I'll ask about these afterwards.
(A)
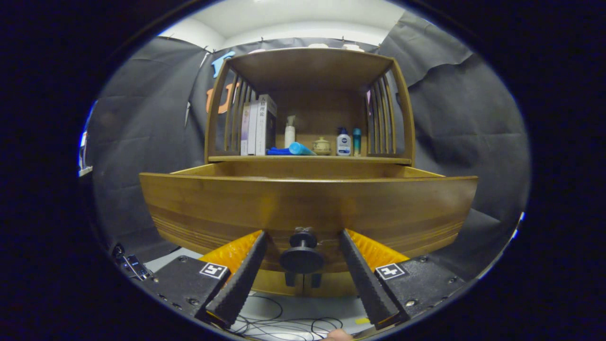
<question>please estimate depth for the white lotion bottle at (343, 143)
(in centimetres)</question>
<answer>62.8</answer>
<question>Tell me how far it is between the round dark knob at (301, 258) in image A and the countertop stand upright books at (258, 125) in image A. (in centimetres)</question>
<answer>53.9</answer>
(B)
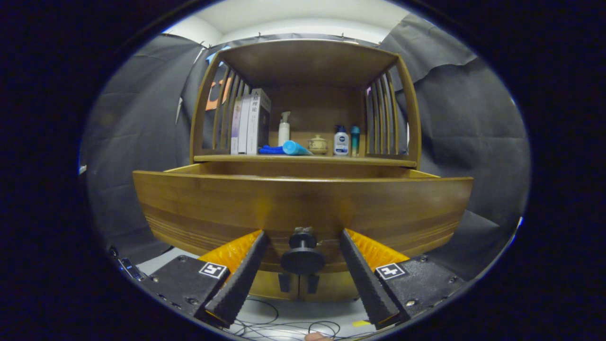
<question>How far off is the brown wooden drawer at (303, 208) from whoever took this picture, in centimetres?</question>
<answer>13.4</answer>
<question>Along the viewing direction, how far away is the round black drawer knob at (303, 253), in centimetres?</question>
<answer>9.9</answer>
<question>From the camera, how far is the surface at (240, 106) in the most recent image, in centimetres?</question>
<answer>46.3</answer>
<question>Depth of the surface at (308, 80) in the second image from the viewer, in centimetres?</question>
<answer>54.6</answer>
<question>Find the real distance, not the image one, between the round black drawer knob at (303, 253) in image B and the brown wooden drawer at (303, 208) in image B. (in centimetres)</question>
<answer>4.8</answer>
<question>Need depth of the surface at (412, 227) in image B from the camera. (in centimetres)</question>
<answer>14.4</answer>
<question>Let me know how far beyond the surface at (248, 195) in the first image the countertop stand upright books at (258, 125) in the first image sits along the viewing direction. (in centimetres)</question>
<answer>39.6</answer>
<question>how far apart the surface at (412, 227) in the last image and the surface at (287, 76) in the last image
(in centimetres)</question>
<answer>67.7</answer>
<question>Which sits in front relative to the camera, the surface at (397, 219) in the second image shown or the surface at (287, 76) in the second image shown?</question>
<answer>surface at (397, 219) in the second image shown</answer>
